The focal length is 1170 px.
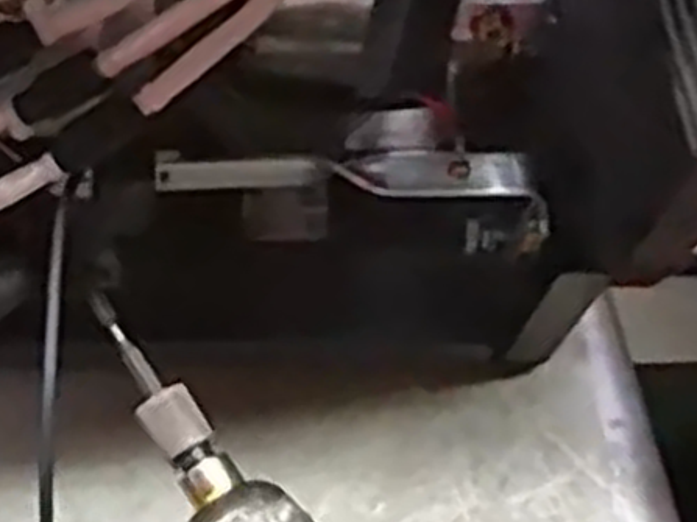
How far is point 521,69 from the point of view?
1.771 feet

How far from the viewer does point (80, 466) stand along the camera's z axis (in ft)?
1.536

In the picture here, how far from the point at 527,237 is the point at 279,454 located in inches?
5.17

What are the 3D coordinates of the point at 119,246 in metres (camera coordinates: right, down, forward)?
(-0.102, -0.006, 0.514)

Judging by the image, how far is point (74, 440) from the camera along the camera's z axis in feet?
1.542

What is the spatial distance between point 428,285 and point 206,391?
0.105 metres

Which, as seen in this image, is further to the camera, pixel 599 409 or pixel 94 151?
pixel 599 409

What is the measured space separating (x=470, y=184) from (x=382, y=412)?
108 mm

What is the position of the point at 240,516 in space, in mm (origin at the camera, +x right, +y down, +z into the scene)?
(-33, 78, 358)

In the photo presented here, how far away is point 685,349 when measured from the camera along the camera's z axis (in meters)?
0.814

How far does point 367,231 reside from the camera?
531mm

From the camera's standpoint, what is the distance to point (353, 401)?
1.645 ft

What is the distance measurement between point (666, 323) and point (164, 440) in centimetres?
52.7

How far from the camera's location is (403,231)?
20.79 inches

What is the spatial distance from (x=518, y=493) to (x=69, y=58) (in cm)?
25.9

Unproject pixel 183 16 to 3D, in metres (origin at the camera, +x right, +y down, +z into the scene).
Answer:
(-0.048, -0.072, 0.341)

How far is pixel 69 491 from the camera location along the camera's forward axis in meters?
0.463

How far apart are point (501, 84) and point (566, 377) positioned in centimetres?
13.0

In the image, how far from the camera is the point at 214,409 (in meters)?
0.497
